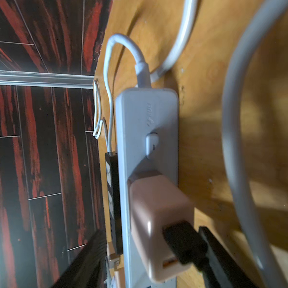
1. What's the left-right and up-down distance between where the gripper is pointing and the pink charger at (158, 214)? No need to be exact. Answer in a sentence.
To aim the arm at the pink charger at (158, 214), jog it 0 cm right and 3 cm up.
